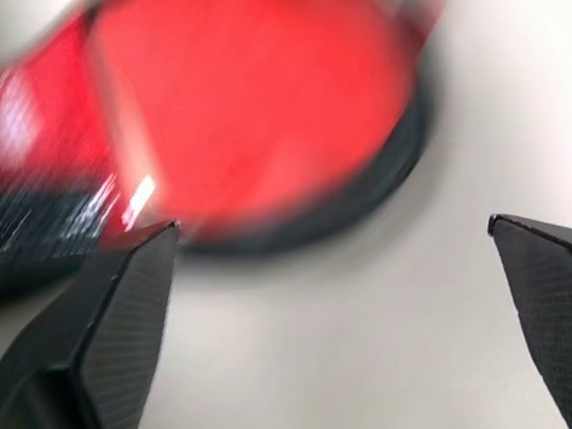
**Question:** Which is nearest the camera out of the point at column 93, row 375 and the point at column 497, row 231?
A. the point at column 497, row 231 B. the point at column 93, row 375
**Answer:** B.

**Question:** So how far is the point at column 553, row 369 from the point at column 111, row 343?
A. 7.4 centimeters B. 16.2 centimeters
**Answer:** A.

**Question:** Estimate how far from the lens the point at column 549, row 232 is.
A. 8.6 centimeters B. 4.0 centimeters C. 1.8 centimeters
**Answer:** A.

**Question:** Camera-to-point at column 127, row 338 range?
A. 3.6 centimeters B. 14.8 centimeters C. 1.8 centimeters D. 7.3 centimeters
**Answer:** D.

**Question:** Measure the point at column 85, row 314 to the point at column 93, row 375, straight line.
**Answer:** 0.8 centimeters.

